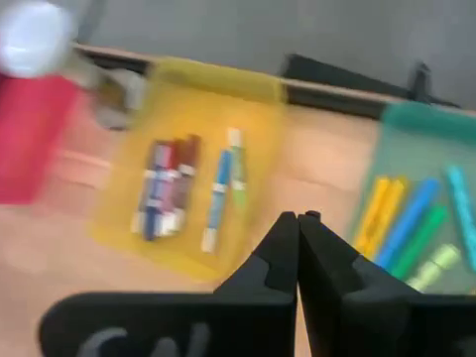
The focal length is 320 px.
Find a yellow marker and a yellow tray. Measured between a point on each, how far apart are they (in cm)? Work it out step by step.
Yellow marker: at (382, 182), depth ≈ 38.2 cm
Yellow tray: at (205, 98), depth ≈ 48.2 cm
Offset in the image plane ≈ 26.2 cm
Depth offset = 48.2 - 38.2 = 10.0 cm
Total distance = √(offset in the image plane² + depth offset²) = √(26.2² + 10.0²) = 28.0 cm
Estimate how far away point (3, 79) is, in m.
0.583
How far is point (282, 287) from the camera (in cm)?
6.0
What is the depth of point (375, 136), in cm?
41.0
